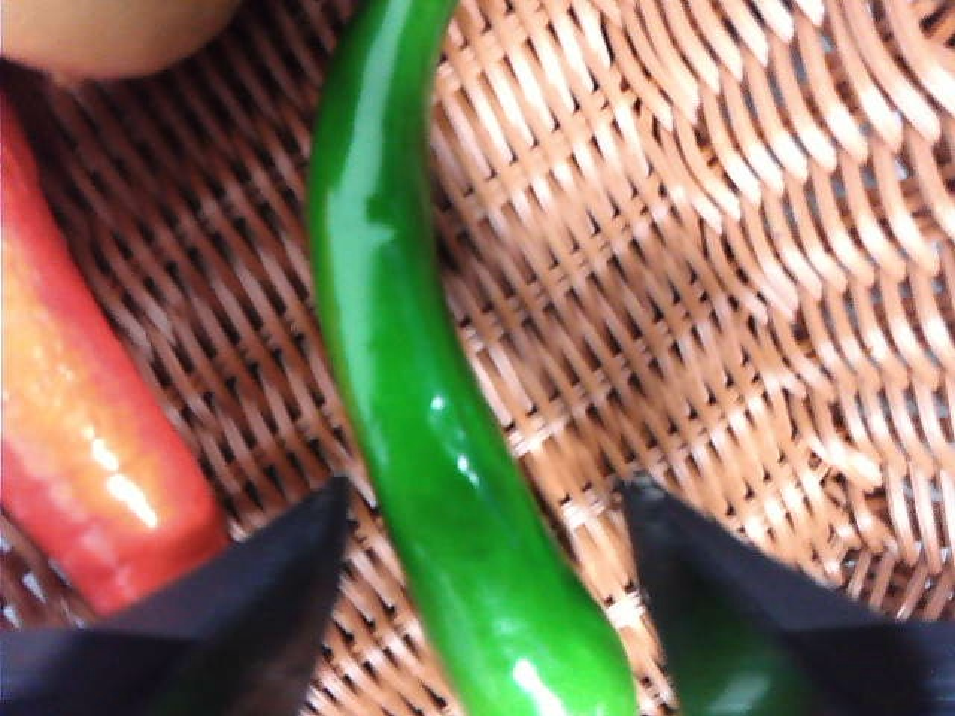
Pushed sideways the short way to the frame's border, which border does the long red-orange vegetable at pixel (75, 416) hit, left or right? left
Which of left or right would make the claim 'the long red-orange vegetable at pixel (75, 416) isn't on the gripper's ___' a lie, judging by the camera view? left
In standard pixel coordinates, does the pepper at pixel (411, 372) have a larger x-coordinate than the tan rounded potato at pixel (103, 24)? yes
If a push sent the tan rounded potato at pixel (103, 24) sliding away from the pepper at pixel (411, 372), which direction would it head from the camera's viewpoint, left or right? left
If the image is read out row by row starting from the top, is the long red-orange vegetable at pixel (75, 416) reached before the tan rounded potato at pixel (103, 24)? no
